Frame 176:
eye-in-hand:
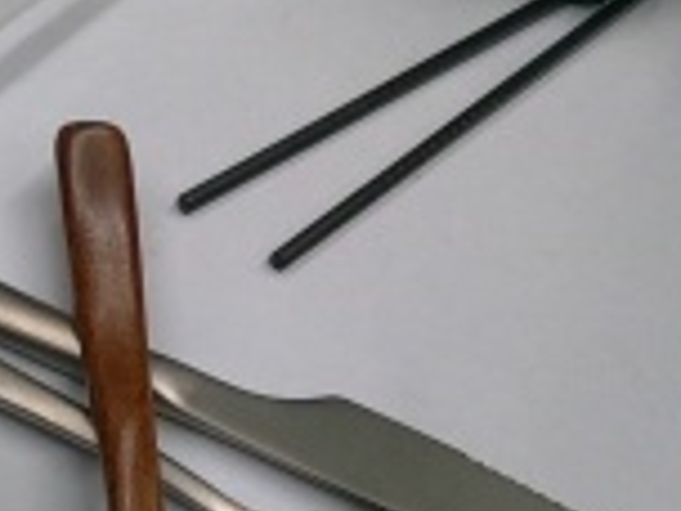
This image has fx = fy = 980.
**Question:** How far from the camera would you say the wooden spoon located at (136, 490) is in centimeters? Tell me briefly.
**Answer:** Maybe 15.4 centimeters.

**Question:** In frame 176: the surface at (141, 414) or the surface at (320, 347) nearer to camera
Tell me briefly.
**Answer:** The surface at (141, 414) is the nearer one.

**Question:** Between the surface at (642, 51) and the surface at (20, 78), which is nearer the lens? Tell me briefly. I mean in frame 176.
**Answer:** It's the surface at (20, 78).

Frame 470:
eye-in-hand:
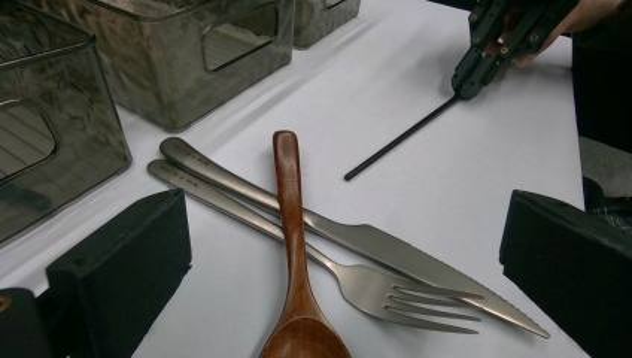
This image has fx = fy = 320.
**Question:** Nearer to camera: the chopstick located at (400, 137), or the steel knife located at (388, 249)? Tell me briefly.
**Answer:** The steel knife is closer.

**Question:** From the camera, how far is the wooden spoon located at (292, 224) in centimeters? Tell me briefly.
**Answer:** I'd say 16.7 centimeters.

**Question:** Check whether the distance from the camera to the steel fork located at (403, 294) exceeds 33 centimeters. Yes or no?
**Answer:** No

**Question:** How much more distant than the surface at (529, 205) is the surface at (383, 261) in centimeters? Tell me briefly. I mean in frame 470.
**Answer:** 9.3 centimeters.

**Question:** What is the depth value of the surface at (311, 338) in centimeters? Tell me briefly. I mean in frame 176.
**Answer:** The depth is 20.6 centimeters.

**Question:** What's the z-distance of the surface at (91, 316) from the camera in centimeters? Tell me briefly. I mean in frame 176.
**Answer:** Roughly 17.7 centimeters from the viewpoint.

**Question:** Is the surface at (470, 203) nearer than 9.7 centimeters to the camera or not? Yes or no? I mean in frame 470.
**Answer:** No

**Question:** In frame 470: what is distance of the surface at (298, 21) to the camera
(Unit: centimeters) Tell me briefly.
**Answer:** Around 31.8 centimeters.

